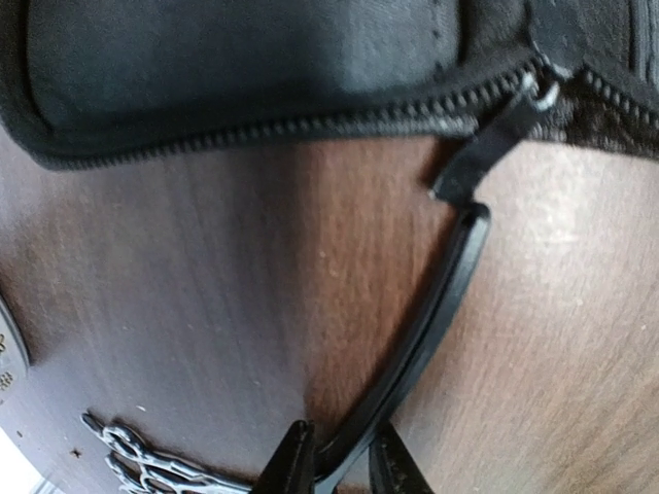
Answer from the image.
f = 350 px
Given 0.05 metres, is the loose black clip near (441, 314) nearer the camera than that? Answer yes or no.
no
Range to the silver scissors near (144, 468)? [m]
about 0.137 metres
